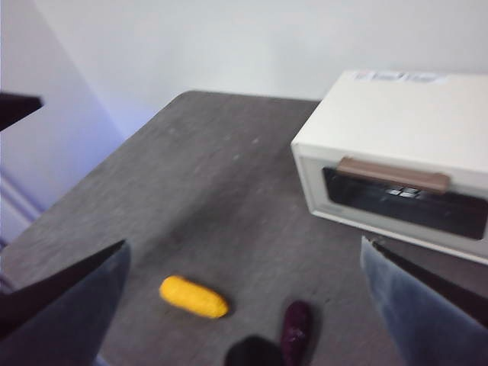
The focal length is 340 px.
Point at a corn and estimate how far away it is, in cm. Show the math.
Position in the image: (184, 293)
Endpoints: (161, 284), (227, 312)
Size in the image = √((227 - 161)² + (312 - 284)²) = 72 px
Real size ≈ 12.7 cm
Distance from the camera = focal length × real size / size in the image = 340 × 12.7 / 72 = 60.0 cm
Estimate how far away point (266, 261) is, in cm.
61.8
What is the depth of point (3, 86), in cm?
126.2
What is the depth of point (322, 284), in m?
0.559
